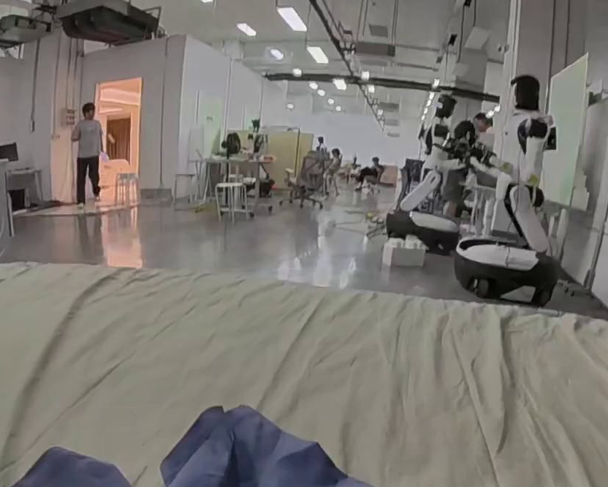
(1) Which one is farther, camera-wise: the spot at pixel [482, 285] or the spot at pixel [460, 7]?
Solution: the spot at pixel [460, 7]
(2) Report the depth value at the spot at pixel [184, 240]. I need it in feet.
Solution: 13.6 ft
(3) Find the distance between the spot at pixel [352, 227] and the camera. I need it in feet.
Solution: 16.8 ft
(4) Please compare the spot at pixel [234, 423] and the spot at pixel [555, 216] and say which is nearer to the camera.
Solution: the spot at pixel [234, 423]
